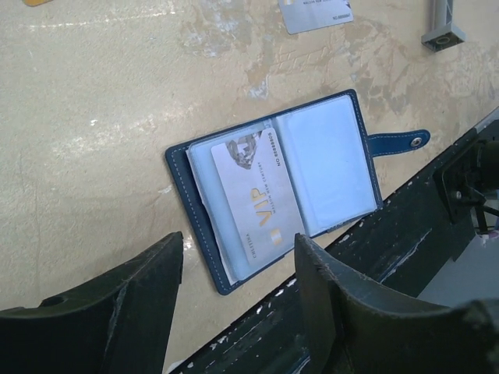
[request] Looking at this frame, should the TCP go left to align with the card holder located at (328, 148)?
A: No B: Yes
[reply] A
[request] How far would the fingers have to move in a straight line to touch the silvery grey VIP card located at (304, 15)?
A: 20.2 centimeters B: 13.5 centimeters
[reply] A
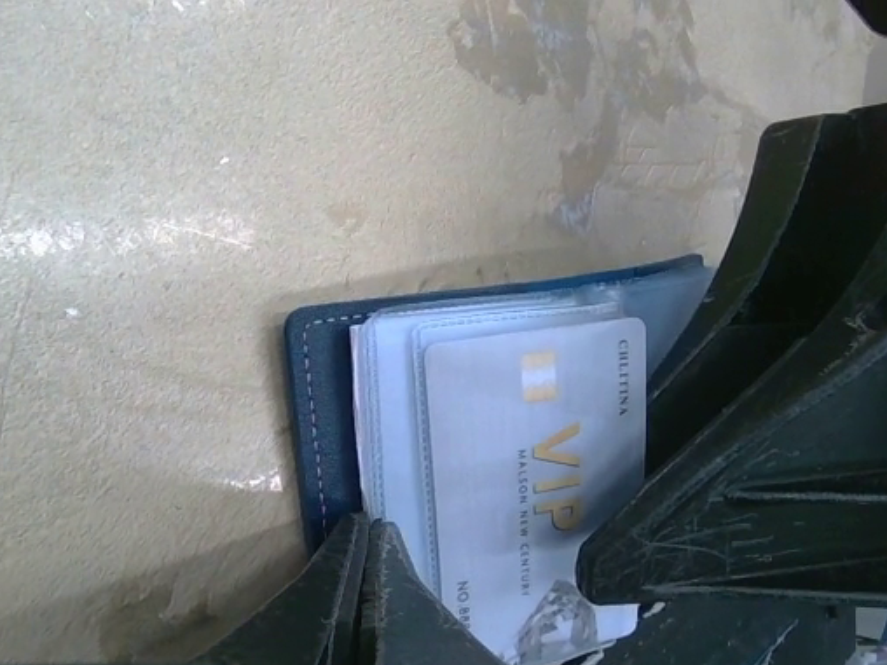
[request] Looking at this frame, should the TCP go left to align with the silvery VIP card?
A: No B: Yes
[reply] A
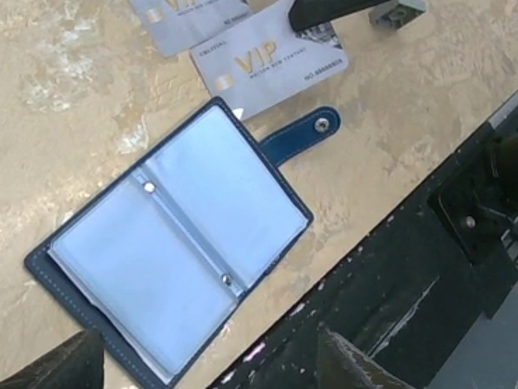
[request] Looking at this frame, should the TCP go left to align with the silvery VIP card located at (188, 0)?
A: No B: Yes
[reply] B
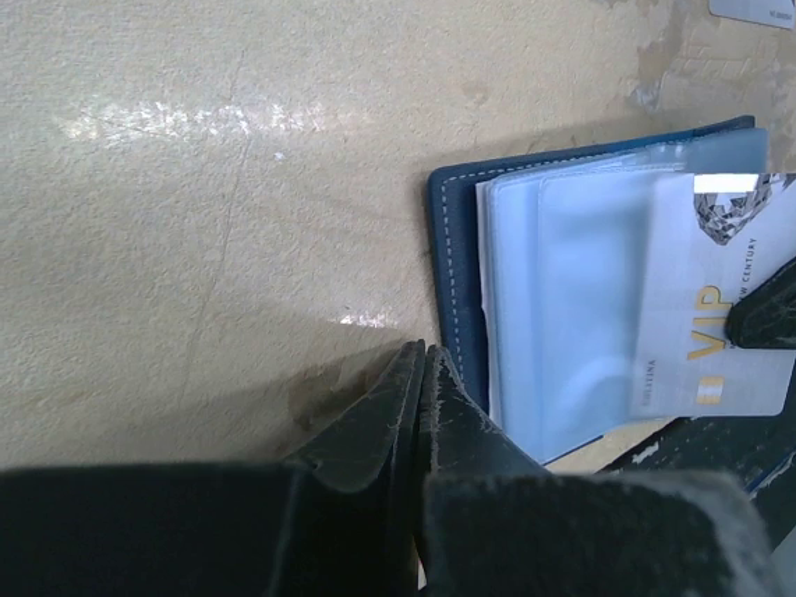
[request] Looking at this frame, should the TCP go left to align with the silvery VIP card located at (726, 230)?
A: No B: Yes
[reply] A
